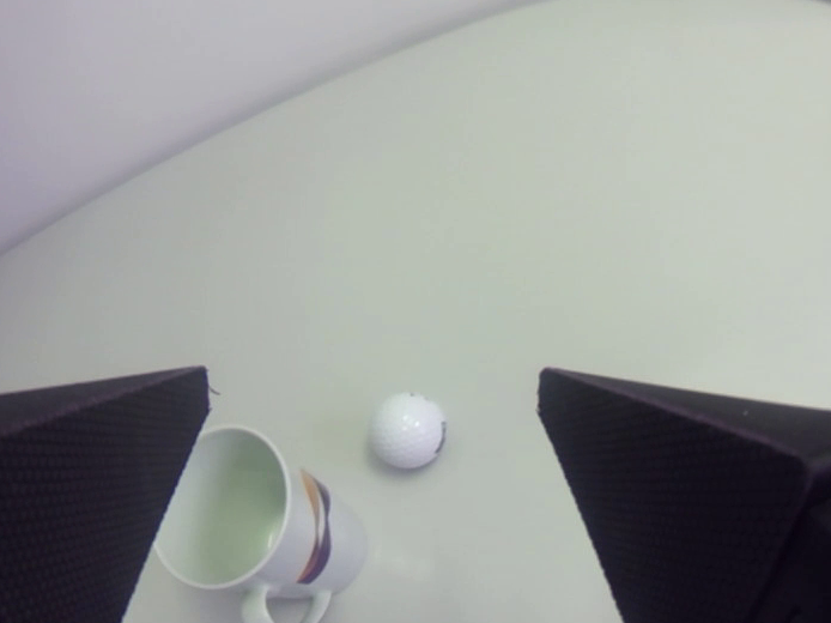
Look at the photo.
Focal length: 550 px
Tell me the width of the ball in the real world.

Roughly 1.6in.

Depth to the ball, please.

Approximately 11.0in.

